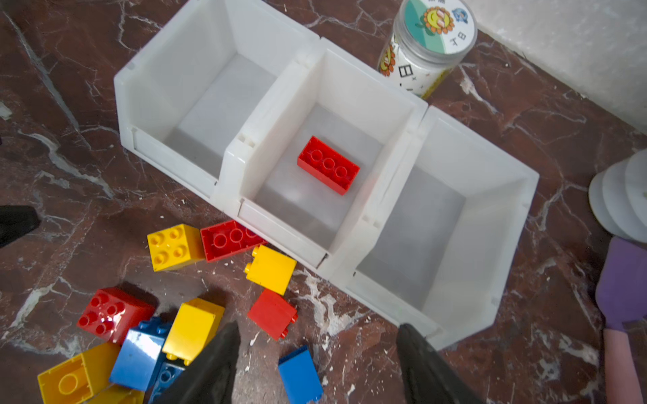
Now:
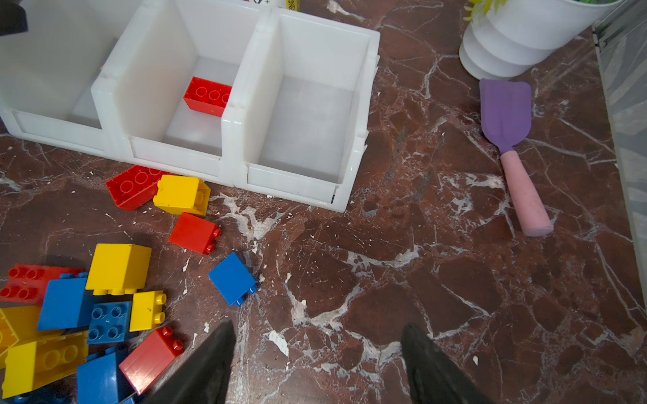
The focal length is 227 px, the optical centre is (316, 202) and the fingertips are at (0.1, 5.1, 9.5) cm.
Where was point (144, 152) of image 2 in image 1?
[249, 215]
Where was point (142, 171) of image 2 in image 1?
[238, 228]
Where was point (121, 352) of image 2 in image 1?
out of view
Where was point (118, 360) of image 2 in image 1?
out of view
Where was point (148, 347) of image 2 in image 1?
out of view
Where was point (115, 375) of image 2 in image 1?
out of view
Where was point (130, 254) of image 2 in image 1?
[212, 325]
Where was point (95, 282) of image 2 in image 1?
[172, 347]
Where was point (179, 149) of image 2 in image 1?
[287, 228]
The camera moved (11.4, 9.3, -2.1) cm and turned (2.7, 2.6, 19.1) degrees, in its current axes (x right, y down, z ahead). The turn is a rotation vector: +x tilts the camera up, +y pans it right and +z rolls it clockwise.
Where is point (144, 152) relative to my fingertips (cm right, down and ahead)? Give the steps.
Same point in image 1: (249, 215)
Lens distortion: small
With the camera's turn undone = (249, 215) rotated by (-2.7, -2.6, -19.1) degrees = (247, 249)
Disparity in x = 247 − 144 = 103 px
Pixels from centre = 247 − 316 = -69 px
Depth = (focal length × move right − pixels from centre × move ahead) ÷ disparity = (227 × 11.4 − (-69) × (-2.1)) ÷ 103 = (2587.8 − 144.9) ÷ 103 = 2442.9 ÷ 103 = 23.7 cm
Right of the camera ≈ -17.9 cm
Down from the camera ≈ -4.9 cm
Offset = (right, down, depth) − fingertips = (-17.9, -4.9, 23.7) − (0.1, 5.1, 9.5) = (-18.0, -10.0, 14.2) cm
Would closing now pinch that exact spot? no
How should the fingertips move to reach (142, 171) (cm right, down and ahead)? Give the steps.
Same point in image 1: (238, 228)
Lens distortion: small
With the camera's turn undone = (238, 228) rotated by (-2.7, -2.6, -19.1) degrees = (241, 266)
Disparity in x = 241 − 142 = 99 px
Pixels from centre = 241 − 316 = -75 px
Depth = (focal length × move right − pixels from centre × move ahead) ÷ disparity = (227 × 11.4 − (-75) × (-2.1)) ÷ 99 = (2587.8 − 157.5) ÷ 99 = 2430.3 ÷ 99 = 24.5 cm
Right of the camera ≈ -18.7 cm
Down from the camera ≈ -3.2 cm
Offset = (right, down, depth) − fingertips = (-18.7, -3.2, 24.5) − (0.1, 5.1, 9.5) = (-18.8, -8.3, 15.0) cm
Would closing now pinch that exact spot? no
